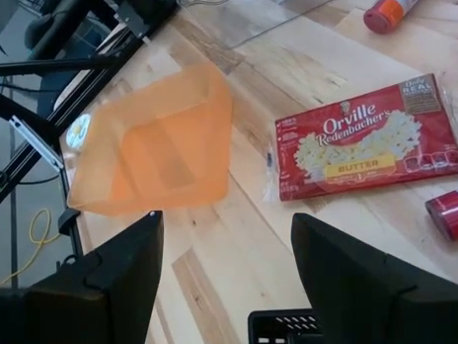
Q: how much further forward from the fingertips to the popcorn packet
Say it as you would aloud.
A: Twenty-one centimetres
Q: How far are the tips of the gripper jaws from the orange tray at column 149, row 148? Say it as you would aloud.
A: Forty-five centimetres
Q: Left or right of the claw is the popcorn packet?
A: Right
